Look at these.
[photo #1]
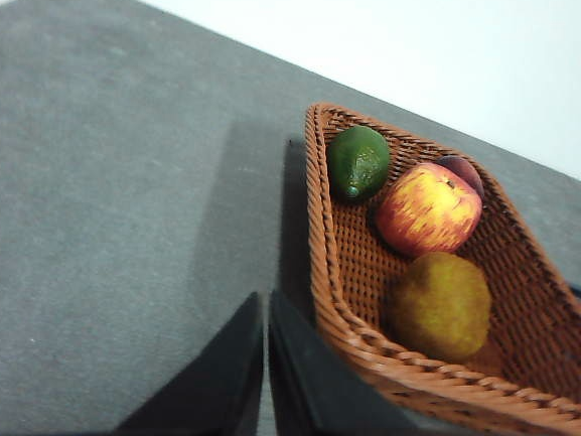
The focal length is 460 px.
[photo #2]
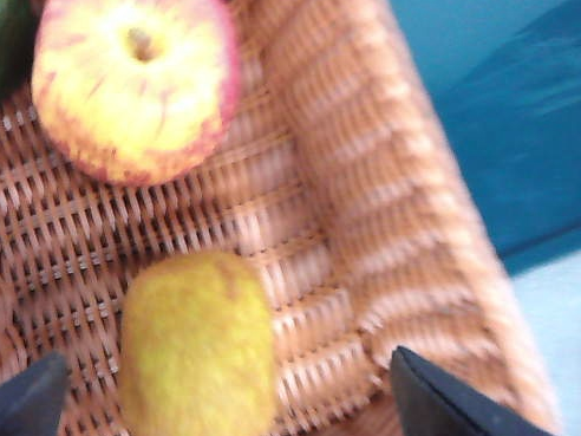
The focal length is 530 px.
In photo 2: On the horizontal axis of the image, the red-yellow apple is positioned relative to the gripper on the left.
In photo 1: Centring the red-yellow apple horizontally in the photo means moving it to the left.
